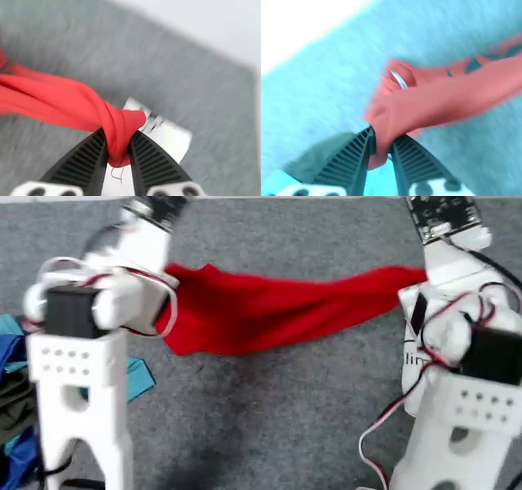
**Question:** Looking at this photo, what's the depth of the point at <180, 12> in centimeters? Answer in a sentence.
**Answer:** The camera is 44.2 centimetres from the point at <180, 12>.

**Question:** Is it the point at <226, 85> or the point at <234, 181> that's closer to the camera? Answer in a sentence.
**Answer:** The point at <234, 181> is in front.

**Question:** What's the straight distance from the point at <180, 12> over to the point at <34, 57> in centimeters? Tell me briefly.
**Answer:** Around 33.5 centimetres, point to point.

**Question:** How far away does the folded white shirt at <173, 137> sit from the point where this was shot in centimeters? Tell me briefly.
**Answer:** 38.0 centimetres from the camera.

**Question:** The point at <189, 67> closer than the point at <30, 173>? Reply YES or NO.
**Answer:** NO

**Question:** Give the depth of the point at <179, 27> relative to the camera. (in centimeters) Tell me briefly.
**Answer:** Depth: 47.8 centimetres.

